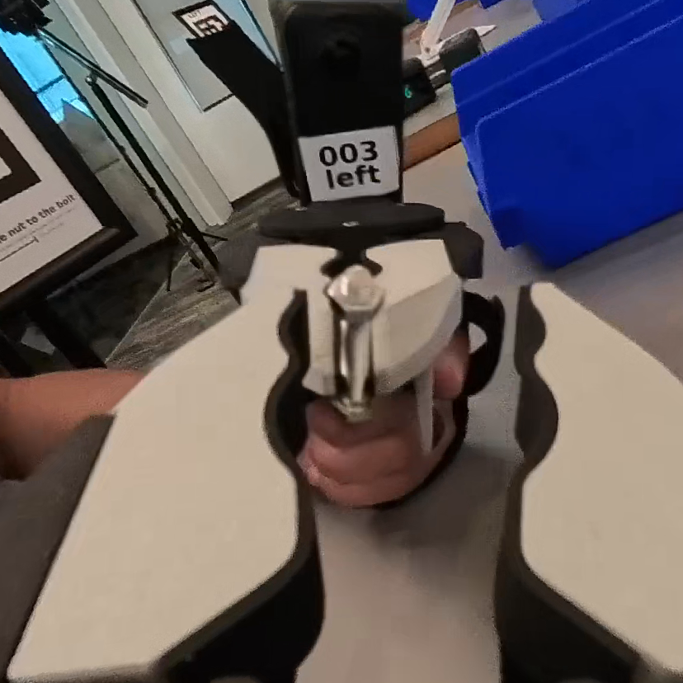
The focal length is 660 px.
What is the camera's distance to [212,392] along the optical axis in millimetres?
99

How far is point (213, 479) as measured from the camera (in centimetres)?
8.4

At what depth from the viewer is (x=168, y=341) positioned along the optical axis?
3.403m

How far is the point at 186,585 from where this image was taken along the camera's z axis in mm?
71

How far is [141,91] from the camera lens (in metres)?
4.959

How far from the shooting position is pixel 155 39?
4.971 m

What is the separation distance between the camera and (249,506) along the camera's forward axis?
3.15 inches

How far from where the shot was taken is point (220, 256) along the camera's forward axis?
0.227 m
